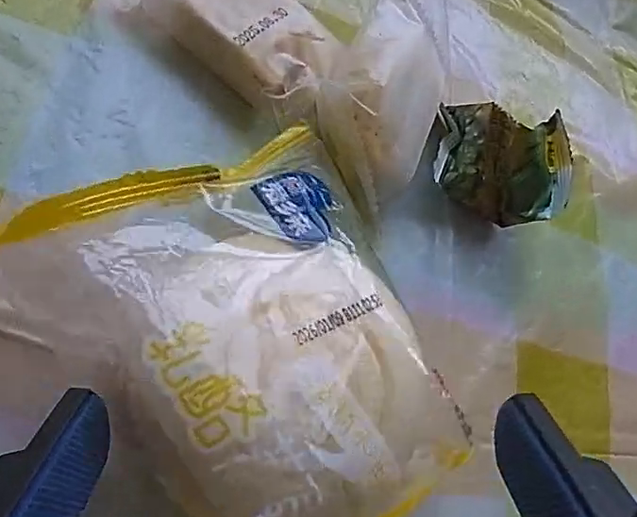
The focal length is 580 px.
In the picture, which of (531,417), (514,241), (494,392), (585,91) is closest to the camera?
(531,417)

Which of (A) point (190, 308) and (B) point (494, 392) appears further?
(B) point (494, 392)

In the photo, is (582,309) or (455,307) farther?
(582,309)

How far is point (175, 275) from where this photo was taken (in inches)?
4.31

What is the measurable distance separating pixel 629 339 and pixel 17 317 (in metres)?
0.237

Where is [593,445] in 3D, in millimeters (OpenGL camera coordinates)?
(106, -73, -199)

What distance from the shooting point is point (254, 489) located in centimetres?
10.3

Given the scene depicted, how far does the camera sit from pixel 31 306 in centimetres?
12.9

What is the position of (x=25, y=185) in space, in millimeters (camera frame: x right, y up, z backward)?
(-77, 19, -139)

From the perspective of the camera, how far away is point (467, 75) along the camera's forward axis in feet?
0.787

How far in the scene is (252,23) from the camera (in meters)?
0.171

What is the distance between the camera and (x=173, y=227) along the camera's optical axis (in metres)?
0.118

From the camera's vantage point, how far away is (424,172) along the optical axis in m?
0.202

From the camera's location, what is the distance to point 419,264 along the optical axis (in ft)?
0.618

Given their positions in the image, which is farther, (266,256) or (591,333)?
(591,333)

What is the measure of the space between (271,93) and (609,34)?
285 mm

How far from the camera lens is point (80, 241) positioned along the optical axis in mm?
112

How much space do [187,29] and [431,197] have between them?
3.94 inches

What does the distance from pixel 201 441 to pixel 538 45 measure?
0.272 m

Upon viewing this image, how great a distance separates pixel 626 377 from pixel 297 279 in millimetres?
178

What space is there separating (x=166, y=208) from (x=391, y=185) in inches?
3.00

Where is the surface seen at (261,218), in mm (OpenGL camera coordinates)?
(-12, 9, -126)

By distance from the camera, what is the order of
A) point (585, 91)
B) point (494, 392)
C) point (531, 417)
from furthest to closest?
point (585, 91), point (494, 392), point (531, 417)
